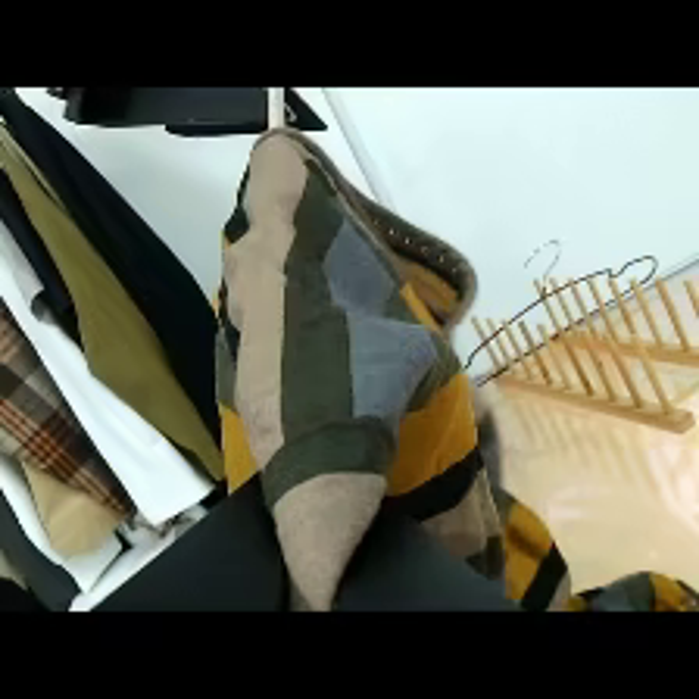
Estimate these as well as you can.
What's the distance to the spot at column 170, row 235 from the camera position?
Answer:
96.6 cm.
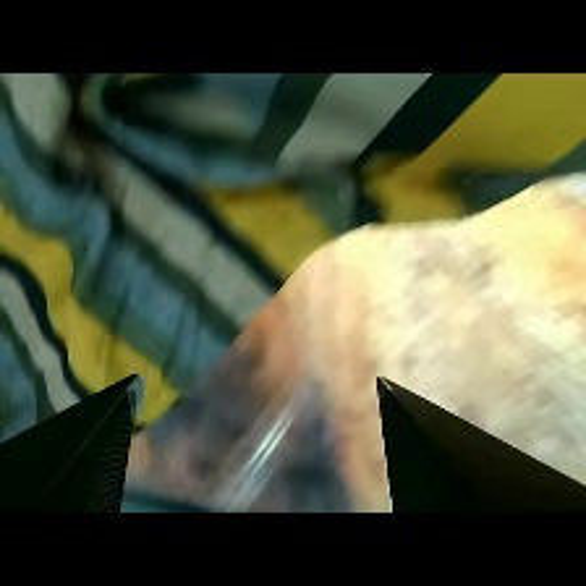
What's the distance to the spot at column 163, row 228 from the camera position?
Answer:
26.2 cm.
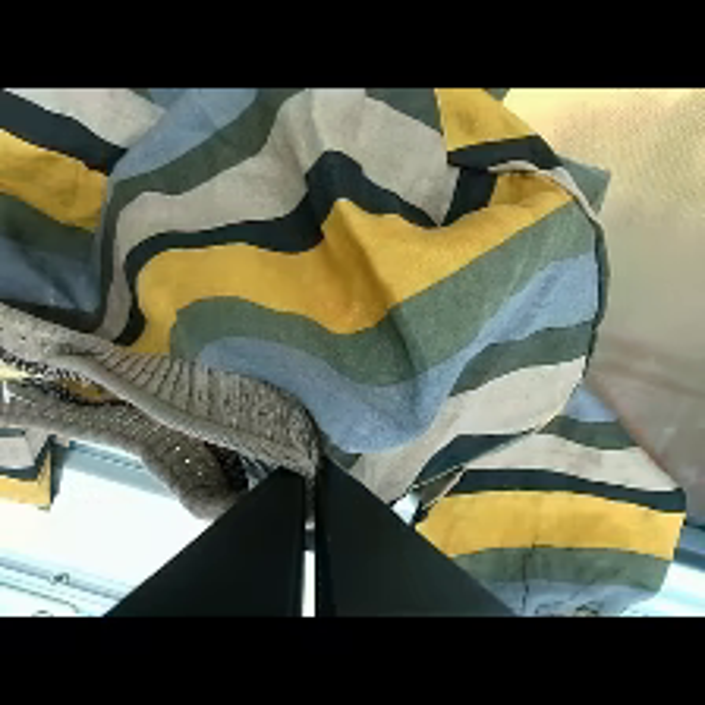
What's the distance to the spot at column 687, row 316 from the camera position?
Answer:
30.2 cm.
